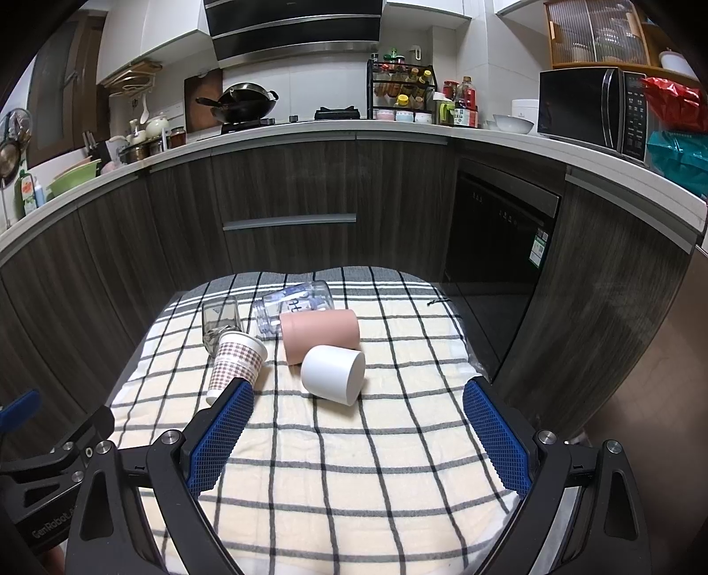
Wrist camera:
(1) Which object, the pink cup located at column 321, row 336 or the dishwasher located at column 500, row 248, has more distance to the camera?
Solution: Of the pink cup located at column 321, row 336 and the dishwasher located at column 500, row 248, the one with the larger depth is the dishwasher.
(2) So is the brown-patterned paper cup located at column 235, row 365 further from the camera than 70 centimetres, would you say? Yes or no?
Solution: no
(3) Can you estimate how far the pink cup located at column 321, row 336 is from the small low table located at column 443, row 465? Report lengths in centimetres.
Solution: The straight-line distance between the small low table located at column 443, row 465 and the pink cup located at column 321, row 336 is 22.0 centimetres.
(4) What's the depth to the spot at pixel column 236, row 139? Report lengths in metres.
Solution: Relative to the camera, the spot at pixel column 236, row 139 sits at a depth of 0.824 metres.
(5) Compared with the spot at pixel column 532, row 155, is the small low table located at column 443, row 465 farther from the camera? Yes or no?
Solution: no
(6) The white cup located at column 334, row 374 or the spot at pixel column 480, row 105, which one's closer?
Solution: In the depth comparison of the spot at pixel column 480, row 105 and the white cup located at column 334, row 374, the closer one is the white cup located at column 334, row 374.
